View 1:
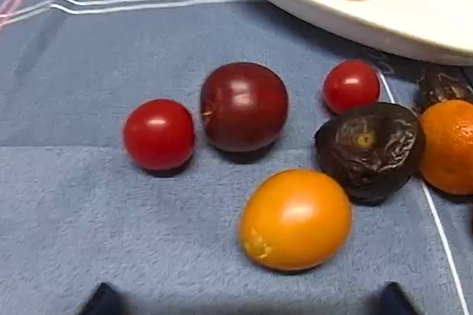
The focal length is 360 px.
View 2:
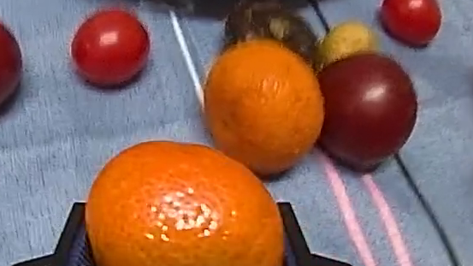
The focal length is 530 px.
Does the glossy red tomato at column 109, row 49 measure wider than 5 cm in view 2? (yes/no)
No.

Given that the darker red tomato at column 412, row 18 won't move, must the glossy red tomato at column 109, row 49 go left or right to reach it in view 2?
Right.

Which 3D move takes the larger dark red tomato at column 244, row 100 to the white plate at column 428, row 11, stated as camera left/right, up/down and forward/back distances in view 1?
Right by 15.6 cm, up by 11.9 cm and forward by 11.2 cm.

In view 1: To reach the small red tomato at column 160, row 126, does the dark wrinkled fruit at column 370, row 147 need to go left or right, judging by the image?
Left.

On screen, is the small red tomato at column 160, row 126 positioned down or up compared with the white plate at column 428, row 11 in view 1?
Down.

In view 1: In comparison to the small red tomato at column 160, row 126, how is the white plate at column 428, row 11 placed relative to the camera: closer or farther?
Farther.

